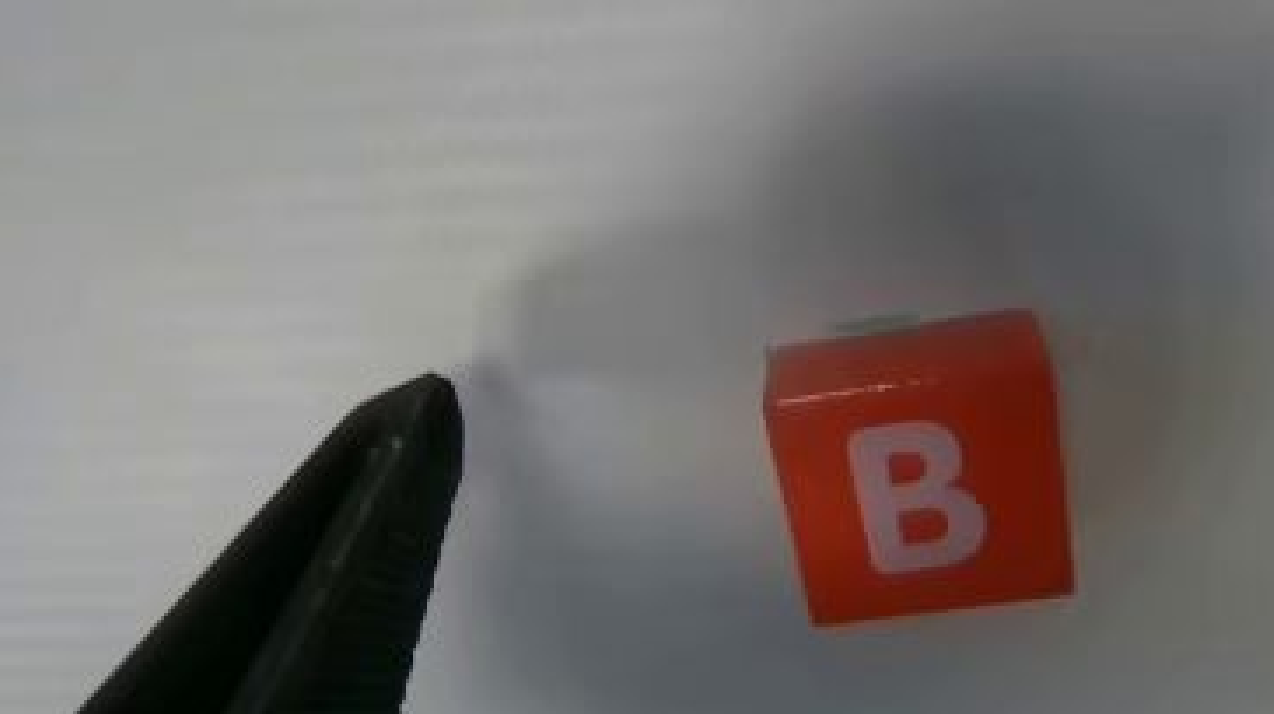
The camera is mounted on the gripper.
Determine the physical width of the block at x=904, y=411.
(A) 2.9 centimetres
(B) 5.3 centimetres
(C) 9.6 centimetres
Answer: (A)
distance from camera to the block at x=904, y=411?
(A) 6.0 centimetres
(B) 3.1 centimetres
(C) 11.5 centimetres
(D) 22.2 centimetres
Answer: (C)
